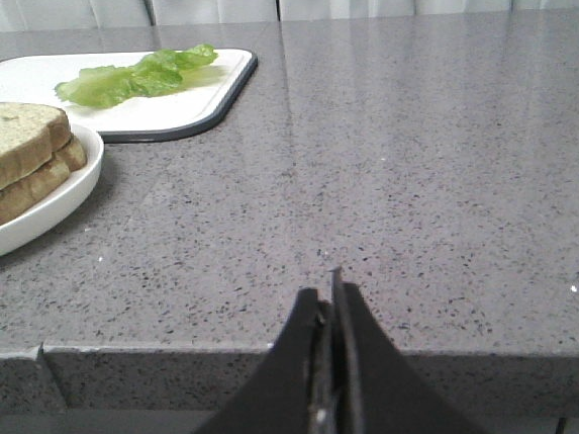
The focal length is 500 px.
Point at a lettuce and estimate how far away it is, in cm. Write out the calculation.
Pixel: (106, 86)
Edges: (60, 97), (214, 59)
Apparent size = sqrt((214 - 60)**2 + (97 - 59)**2) = 159 px
Real size ~ 14.3 cm
Depth = focal length * real size / apparent size = 500 * 14.3 / 159 = 45.0 cm
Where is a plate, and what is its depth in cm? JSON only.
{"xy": [62, 202], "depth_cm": 27.6}
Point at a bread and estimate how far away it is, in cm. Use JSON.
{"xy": [34, 129], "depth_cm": 30.7}
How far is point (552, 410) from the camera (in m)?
0.20
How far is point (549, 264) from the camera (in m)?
0.23
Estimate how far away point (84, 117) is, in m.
0.42
